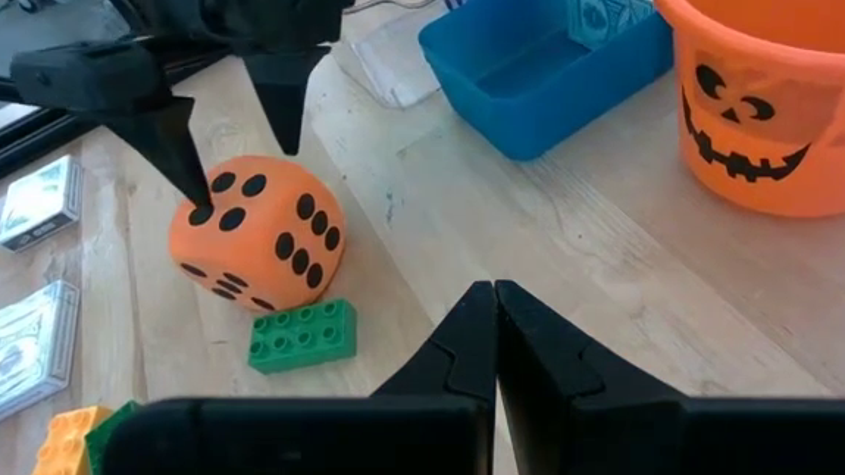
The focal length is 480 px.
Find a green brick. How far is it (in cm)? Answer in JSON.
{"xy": [303, 337], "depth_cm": 28.8}
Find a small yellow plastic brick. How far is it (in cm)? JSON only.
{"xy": [62, 455], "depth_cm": 28.0}
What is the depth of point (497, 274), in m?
0.300
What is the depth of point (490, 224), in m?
0.325
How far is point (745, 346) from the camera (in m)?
0.239
